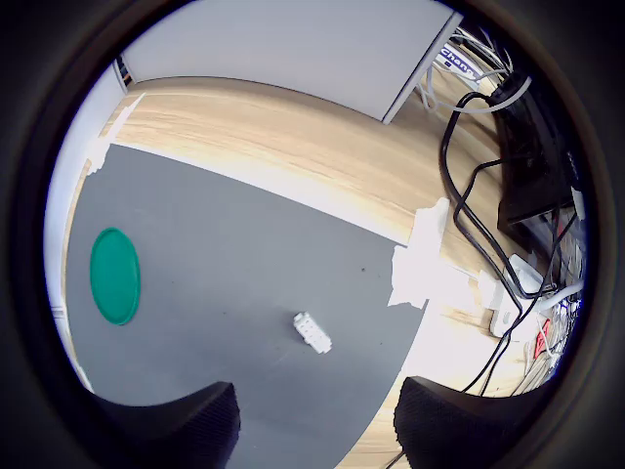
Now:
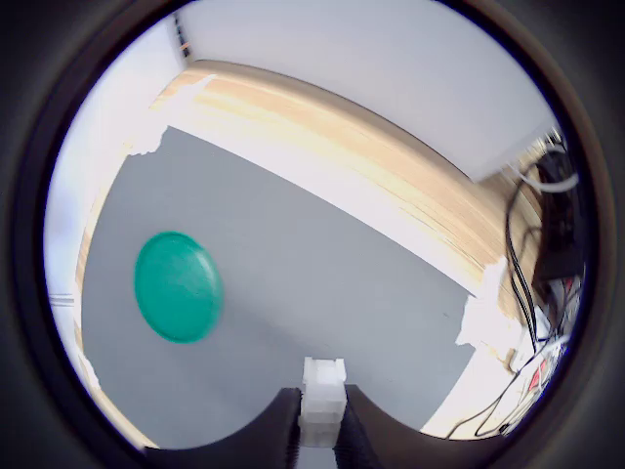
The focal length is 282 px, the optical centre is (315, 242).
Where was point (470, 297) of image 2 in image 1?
[397, 248]
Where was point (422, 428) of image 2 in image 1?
[383, 413]
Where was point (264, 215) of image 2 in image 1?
[168, 197]
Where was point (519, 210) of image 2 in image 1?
[461, 148]
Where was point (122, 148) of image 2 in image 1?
[82, 171]
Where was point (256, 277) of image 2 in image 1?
[165, 253]
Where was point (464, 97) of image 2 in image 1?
[335, 36]
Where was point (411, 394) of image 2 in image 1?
[348, 370]
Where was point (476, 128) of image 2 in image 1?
[361, 63]
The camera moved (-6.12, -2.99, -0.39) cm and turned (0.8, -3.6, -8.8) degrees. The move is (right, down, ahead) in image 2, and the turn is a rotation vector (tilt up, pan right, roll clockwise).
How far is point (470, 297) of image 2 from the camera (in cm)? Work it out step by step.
In image 1: (397, 248)
Lens distortion: too large to triangulate
Depth by eye ≈ 19.8 cm
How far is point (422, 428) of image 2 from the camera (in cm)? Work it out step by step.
In image 1: (383, 413)
Lens distortion: too large to triangulate
Depth by eye ≈ 17.6 cm
